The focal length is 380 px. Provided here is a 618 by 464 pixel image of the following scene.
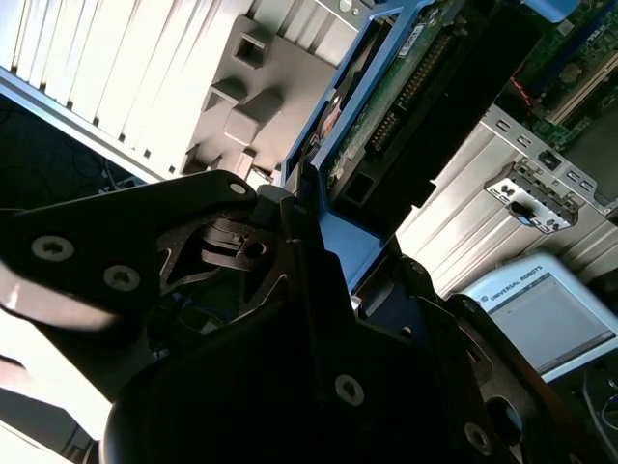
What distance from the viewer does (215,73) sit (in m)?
0.465

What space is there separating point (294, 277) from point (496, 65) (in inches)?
3.55

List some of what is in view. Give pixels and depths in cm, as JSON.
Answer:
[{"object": "disk", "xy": [406, 97], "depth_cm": 12.4}]

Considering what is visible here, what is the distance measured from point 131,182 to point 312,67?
1.220m

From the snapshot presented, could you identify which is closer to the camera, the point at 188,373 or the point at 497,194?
the point at 188,373

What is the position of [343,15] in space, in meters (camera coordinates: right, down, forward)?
(0.026, -0.155, 0.276)

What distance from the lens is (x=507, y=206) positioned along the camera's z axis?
1.249 feet

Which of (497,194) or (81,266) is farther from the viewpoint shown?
(497,194)

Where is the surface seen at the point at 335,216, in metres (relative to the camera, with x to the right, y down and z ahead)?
(0.009, -0.005, 0.131)

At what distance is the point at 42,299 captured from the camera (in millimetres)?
63

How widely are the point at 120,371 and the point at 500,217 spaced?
54.4 centimetres

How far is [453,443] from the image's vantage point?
0.069 metres

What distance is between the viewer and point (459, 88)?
0.118 m

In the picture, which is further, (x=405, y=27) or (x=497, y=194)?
(x=497, y=194)

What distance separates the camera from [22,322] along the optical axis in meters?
0.064

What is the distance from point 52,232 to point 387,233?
0.331 ft

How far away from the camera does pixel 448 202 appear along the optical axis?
0.519m

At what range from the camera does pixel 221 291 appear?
1.708m
